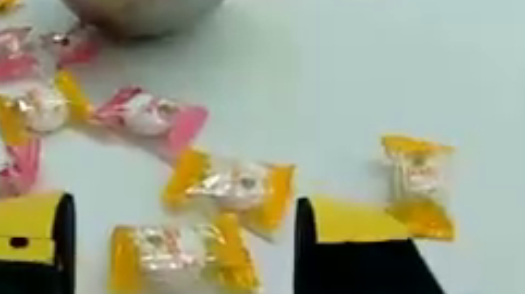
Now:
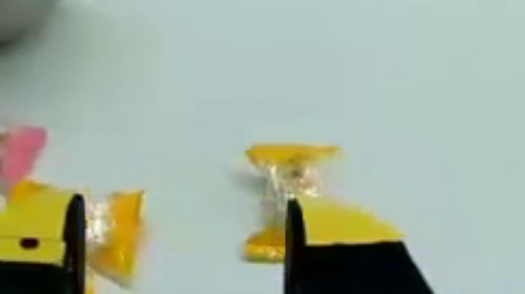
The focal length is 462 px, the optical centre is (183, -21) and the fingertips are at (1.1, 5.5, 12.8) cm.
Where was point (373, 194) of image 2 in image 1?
[476, 196]
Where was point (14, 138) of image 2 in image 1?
[180, 113]
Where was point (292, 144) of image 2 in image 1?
[418, 139]
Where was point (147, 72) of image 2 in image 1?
[295, 72]
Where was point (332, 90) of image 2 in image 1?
[451, 102]
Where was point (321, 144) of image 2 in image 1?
[441, 143]
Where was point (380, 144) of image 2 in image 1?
[487, 151]
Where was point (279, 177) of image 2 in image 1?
[407, 165]
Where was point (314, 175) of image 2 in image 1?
[435, 167]
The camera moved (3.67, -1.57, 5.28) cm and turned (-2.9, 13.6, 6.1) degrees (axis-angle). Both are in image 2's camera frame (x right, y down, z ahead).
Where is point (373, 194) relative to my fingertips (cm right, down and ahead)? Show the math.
Same point in image 1: (476, 196)
Lens distortion: too large to triangulate
Estimated depth ≈ 22.7 cm
Right of the camera ≈ 10.9 cm
Down from the camera ≈ 12.4 cm
From the fingertips = (right, down, depth) - fingertips = (10.9, 12.4, 22.7) - (1.1, 5.5, 12.8) = (9.8, 6.9, 9.9) cm
Between the fingers? no
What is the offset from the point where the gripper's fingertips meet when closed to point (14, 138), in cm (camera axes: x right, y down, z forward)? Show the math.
Same point in image 1: (180, 113)
Lens distortion: too large to triangulate
Estimated depth ≈ 25.3 cm
Right of the camera ≈ -10.2 cm
Down from the camera ≈ 9.6 cm
From the fingertips = (right, down, depth) - fingertips = (-10.2, 9.6, 25.3) - (1.1, 5.5, 12.8) = (-11.3, 4.1, 12.5) cm
Between the fingers? no
